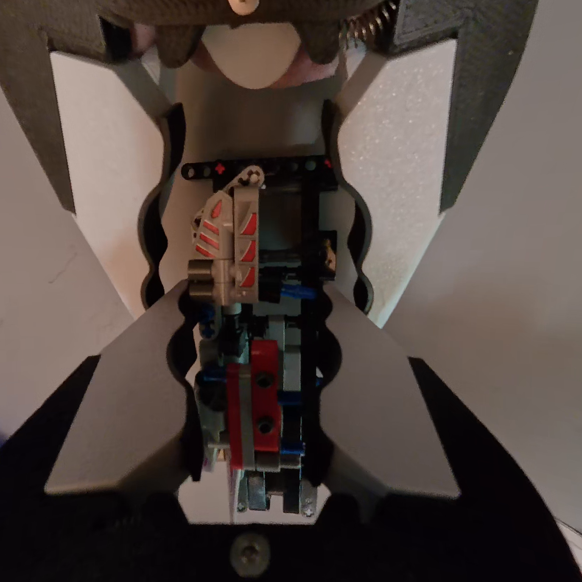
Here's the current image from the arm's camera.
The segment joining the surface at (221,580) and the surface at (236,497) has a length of 11.5 centimeters.
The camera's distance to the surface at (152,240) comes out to 10.7 centimeters.
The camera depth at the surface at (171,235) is 18.5 centimeters.
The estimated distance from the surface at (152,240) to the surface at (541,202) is 17.5 centimeters.
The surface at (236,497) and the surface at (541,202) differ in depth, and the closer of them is the surface at (236,497).
